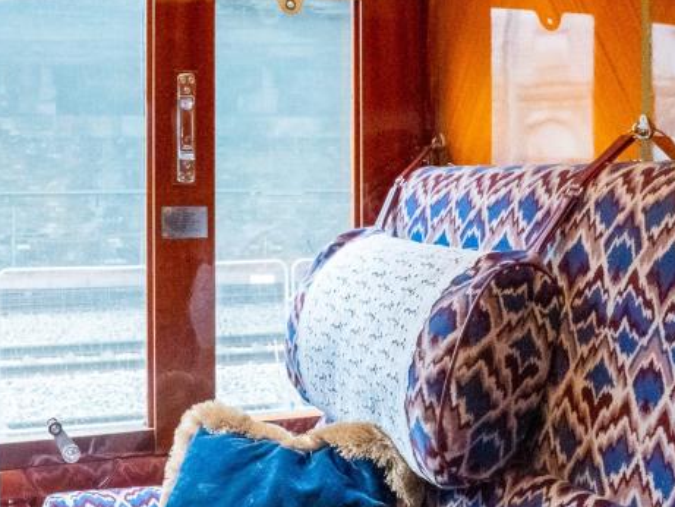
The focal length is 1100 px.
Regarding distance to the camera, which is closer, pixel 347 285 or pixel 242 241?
pixel 347 285

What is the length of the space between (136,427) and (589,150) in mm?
1177

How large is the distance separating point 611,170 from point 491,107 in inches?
30.8

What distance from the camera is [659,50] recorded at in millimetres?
2063

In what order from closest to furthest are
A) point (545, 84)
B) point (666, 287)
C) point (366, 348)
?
point (666, 287)
point (366, 348)
point (545, 84)

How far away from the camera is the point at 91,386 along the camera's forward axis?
2.53m

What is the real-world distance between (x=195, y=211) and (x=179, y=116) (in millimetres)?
219

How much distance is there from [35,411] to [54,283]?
30 cm

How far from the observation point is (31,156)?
2453 mm

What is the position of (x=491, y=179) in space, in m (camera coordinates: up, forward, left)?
(0.13, 2.10, -0.28)

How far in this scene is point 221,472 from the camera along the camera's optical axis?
199 cm

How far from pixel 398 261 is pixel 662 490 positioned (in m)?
0.67

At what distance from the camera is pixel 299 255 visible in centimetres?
273

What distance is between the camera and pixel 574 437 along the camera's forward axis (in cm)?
172

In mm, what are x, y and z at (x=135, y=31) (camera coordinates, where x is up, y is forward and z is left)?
(503, 2534, 461)

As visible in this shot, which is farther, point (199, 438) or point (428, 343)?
point (199, 438)

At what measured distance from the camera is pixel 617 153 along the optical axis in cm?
190

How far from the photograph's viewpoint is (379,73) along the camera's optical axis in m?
2.77

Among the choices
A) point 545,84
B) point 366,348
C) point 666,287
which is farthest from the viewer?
point 545,84

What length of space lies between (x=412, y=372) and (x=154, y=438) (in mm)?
992

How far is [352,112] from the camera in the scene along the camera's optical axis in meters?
2.77

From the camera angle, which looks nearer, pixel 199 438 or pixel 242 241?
pixel 199 438

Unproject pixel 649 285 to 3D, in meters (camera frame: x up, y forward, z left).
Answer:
(-0.05, 1.61, -0.44)
